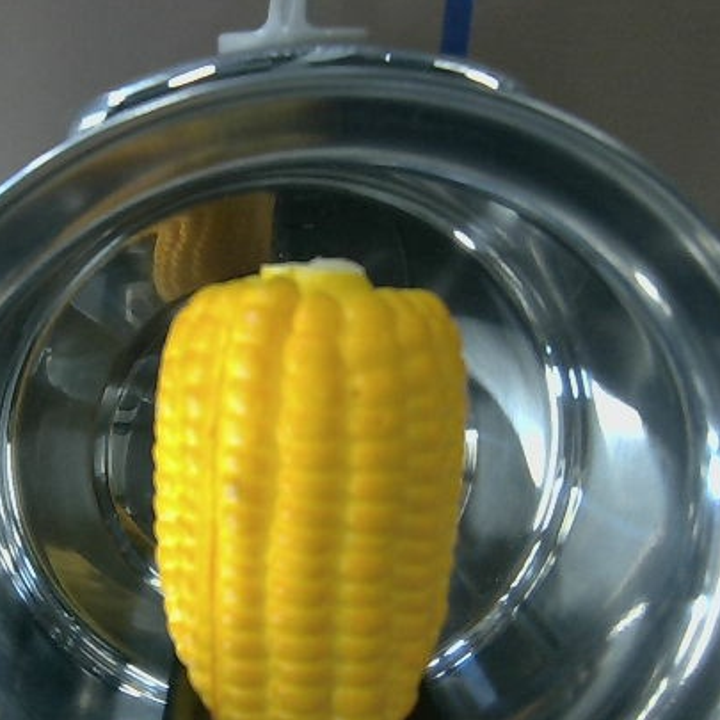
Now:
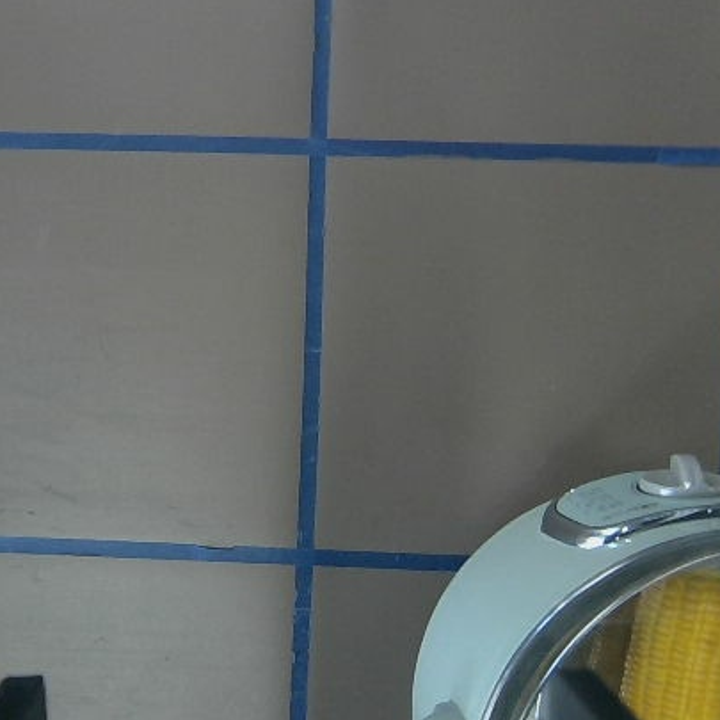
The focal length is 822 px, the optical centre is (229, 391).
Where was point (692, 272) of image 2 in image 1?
out of view
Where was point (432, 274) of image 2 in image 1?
out of view
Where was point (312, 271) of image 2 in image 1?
out of view
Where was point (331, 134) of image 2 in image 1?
out of view
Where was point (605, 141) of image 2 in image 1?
out of view
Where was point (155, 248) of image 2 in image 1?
out of view
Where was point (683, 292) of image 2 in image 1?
out of view
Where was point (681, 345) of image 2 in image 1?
out of view
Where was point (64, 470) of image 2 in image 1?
out of view
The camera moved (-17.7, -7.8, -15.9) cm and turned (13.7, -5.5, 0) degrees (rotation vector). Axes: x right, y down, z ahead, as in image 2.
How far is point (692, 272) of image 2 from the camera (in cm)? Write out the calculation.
In image 1: out of view, so can't triangulate
Depth by eye ≈ 46.8 cm
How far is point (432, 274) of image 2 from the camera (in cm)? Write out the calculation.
In image 1: out of view, so can't triangulate
Depth by eye ≈ 47.4 cm
